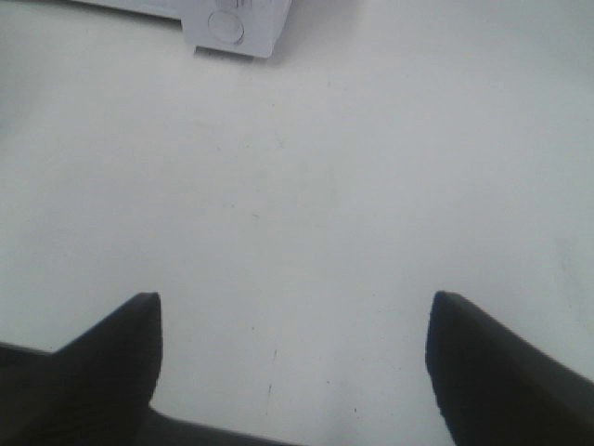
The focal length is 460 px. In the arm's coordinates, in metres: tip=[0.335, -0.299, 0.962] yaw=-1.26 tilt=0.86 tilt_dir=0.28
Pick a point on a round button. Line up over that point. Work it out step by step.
Round button: at (225, 25)
Going straight down, the gripper lands at: (273, 410)
Offset right in the image ≈ -0.055 m
Offset up in the image ≈ 0.345 m
Image right, in the arm's axes = (cos(yaw), sin(yaw)) = (cos(-1.26), sin(-1.26)) = (0.306, -0.952)
Image up, in the arm's axes = (-sin(yaw), cos(yaw)) = (0.952, 0.306)
Move = offset right × image right + offset up × image up = -0.055 × (0.306, -0.952) + 0.345 × (0.952, 0.306) = (0.312, 0.158) m
Goal = tip + move = (0.335, -0.299) + (0.312, 0.158) = (0.647, -0.141) m
Distance to move = √(0.312² + 0.158²) = 0.350 m
Already lined up (within 0.02 m)? 0.350 ≥ 0.02, so no
